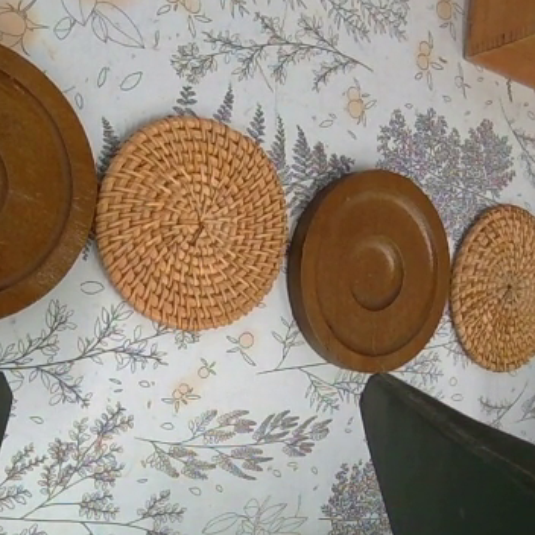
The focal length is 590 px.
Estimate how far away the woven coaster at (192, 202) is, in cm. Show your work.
Real span ~ 9.5 cm
Edge pixels: (191, 117), (191, 329)
Span in pixels = 329 - 117 = 212 px
Distance = focal length * real span / span in pixels = 590 * 9.5 / 212 = 26.4 cm
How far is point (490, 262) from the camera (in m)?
0.368
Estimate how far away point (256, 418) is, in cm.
29.9
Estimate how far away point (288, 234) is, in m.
0.301
